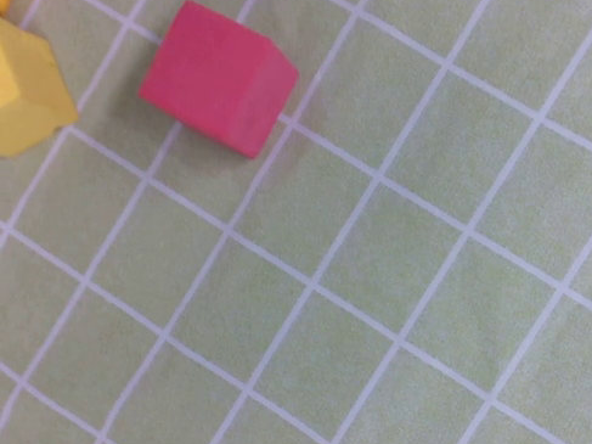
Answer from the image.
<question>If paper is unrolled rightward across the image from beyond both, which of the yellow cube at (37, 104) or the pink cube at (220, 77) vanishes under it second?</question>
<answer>The pink cube</answer>
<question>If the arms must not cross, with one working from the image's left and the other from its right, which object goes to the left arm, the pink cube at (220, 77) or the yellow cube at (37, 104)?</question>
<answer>The yellow cube</answer>
